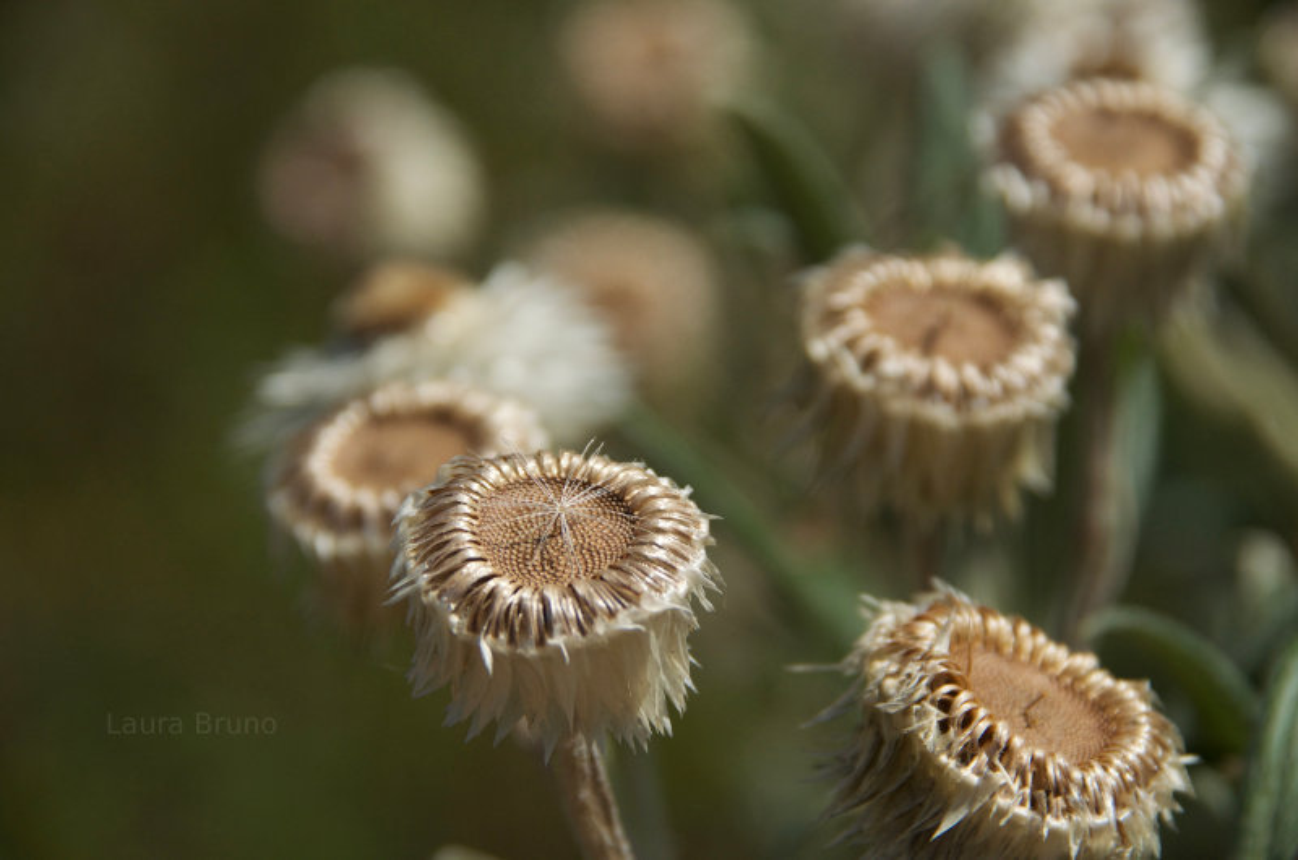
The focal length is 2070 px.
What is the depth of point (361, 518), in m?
0.119
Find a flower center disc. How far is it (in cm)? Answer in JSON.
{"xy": [554, 531], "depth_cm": 9.5}
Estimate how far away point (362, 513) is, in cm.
11.9
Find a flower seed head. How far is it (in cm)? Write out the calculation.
Position in the image: (554, 594)
Opposite edges: (398, 539), (683, 636)
Size in the image = √((683 - 398)² + (636 - 539)²) = 301 px
True size ≈ 1.4 cm
Distance = focal length · true size / size in the image = 2070 · 1.4 / 301 = 9.6 cm
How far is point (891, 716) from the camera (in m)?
0.098
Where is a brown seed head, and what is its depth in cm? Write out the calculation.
Position in the image: (998, 742)
Opposite edges: (846, 700), (1183, 791)
Size in the image = √((1183 - 846)² + (791 - 700)²) = 349 px
True size ≈ 1.6 cm
Distance = focal length · true size / size in the image = 2070 · 1.6 / 349 = 9.5 cm
